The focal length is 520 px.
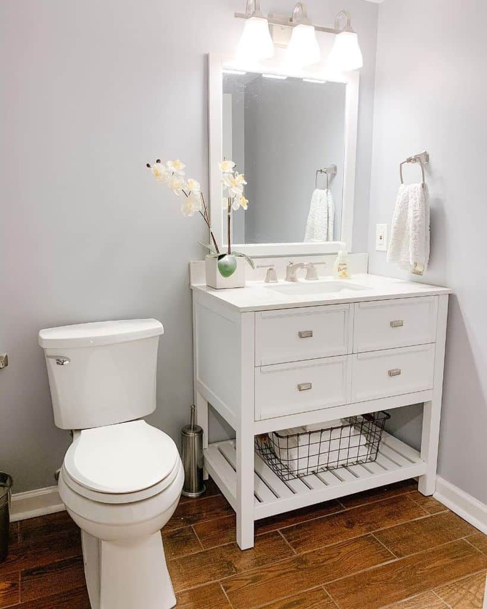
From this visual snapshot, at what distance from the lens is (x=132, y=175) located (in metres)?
2.05

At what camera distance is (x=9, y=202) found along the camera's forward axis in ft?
6.16

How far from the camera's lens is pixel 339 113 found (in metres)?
2.37

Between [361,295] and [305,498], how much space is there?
795 mm

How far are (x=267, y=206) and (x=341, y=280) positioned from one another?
0.48 m

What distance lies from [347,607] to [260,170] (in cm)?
167

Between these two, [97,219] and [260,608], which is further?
[97,219]

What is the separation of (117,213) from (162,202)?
187mm

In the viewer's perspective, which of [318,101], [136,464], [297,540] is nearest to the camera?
[136,464]

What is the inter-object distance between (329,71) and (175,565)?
6.88ft

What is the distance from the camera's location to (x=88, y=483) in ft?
4.76

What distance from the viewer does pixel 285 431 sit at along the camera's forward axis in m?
2.14

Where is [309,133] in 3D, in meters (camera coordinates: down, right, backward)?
(-0.77, 0.30, -2.33)

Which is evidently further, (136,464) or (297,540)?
(297,540)

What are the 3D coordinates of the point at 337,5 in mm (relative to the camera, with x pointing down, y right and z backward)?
(-1332, 418, -2291)

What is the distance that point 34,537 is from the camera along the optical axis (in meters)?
1.93

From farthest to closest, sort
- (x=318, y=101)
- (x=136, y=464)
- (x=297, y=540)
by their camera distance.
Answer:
(x=318, y=101), (x=297, y=540), (x=136, y=464)

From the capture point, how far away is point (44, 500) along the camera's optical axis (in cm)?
208

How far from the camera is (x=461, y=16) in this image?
1.93 m

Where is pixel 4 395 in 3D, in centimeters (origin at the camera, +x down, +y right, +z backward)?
(35, -92, -199)

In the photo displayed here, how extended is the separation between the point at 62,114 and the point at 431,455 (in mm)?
1996

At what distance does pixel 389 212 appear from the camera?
94.5 inches
